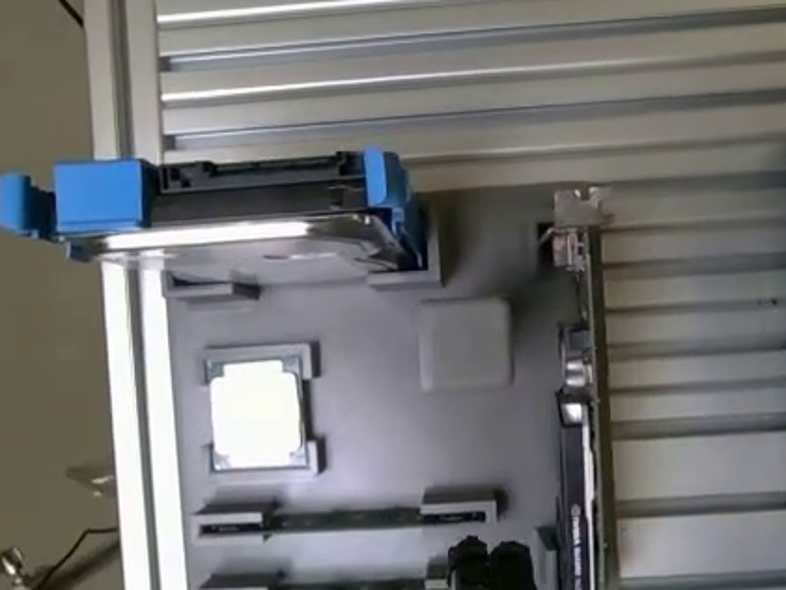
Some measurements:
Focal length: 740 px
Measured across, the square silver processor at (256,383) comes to 0.047 m.
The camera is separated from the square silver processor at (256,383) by 0.350 m.
